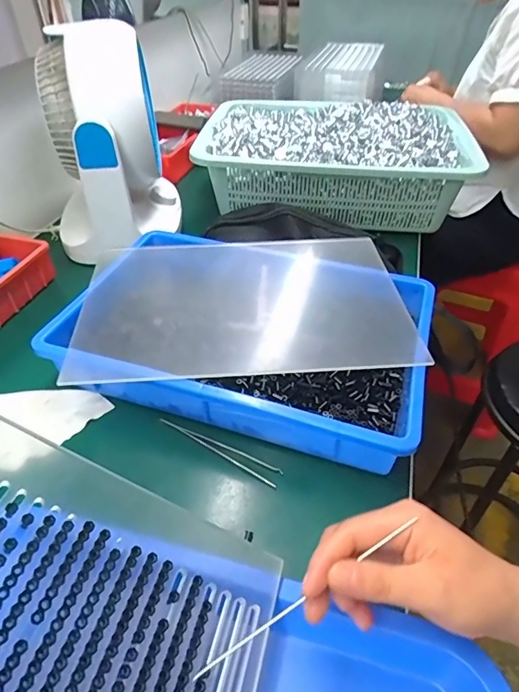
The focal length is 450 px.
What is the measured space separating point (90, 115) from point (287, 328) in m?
0.352

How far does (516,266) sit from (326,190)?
718mm

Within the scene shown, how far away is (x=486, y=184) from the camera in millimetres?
1005

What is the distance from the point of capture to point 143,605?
0.836 feet

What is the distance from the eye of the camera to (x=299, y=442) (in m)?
0.405

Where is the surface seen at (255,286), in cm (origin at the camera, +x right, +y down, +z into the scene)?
(-0.5, -7.1, 54.1)

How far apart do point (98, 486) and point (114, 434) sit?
161 millimetres

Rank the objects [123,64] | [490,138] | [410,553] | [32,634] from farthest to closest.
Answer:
[490,138] > [123,64] > [410,553] > [32,634]

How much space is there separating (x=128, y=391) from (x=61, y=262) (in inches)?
12.16

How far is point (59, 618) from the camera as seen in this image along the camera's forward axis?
9.23 inches

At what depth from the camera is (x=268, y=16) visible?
2.086 metres

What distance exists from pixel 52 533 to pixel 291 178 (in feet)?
1.855

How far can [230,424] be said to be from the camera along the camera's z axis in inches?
16.77

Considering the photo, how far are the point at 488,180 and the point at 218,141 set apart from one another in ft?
2.119

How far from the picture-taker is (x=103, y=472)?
0.287 metres

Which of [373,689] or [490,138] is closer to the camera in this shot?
[373,689]

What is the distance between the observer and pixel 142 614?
25.2cm

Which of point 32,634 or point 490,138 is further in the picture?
point 490,138

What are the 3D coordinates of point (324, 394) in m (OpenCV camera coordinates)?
(0.065, 0.048, 0.445)

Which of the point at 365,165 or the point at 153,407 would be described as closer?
the point at 153,407

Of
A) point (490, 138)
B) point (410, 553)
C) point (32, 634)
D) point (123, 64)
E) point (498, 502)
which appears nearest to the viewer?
point (32, 634)

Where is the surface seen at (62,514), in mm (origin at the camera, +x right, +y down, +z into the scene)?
(-115, 98, 263)

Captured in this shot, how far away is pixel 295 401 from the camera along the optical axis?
436 millimetres
